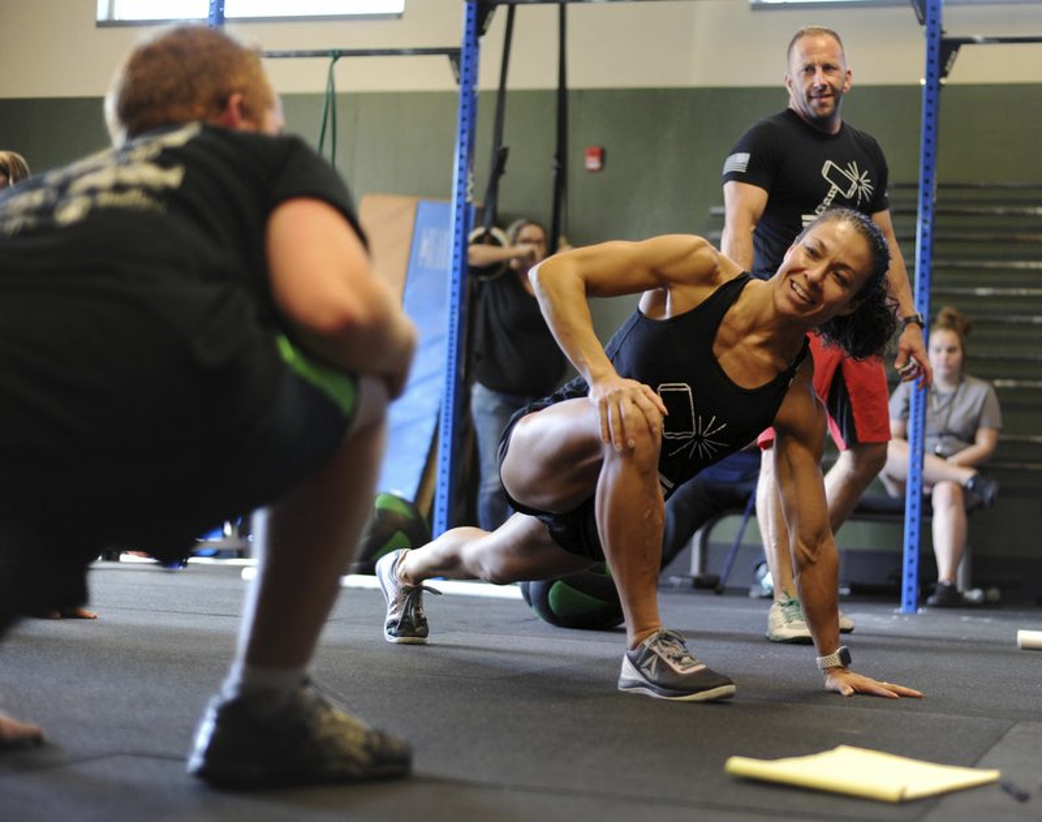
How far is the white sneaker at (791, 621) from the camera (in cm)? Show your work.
Edge pixels: (788, 597), (788, 643)
Actual span across the view ~ 11.5 cm
Span in the image = 643 - 597 = 46 px
Focal length ~ 1340 px
Distance = focal length * actual span / span in the image = 1340 * 11.5 / 46 = 335.0 cm
